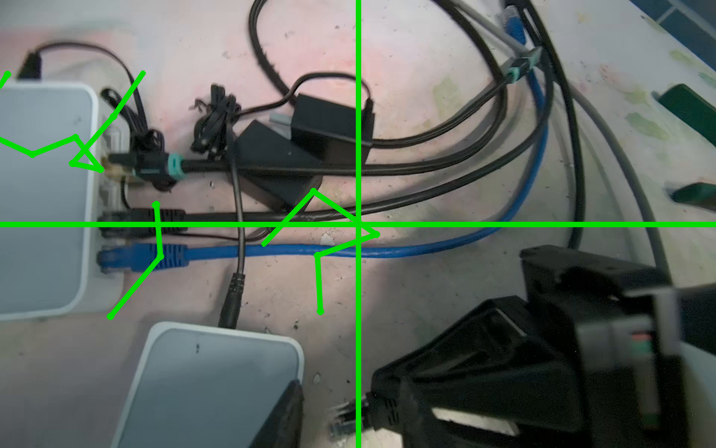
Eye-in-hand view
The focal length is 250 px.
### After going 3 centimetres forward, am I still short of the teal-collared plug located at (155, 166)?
yep

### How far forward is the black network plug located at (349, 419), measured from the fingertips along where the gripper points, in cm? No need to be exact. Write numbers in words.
one centimetre

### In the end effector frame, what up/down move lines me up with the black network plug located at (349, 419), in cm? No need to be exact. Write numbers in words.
down three centimetres

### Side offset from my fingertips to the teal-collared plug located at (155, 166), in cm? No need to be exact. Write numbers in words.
left ten centimetres

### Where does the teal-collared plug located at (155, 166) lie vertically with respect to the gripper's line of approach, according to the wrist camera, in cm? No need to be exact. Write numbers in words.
up six centimetres

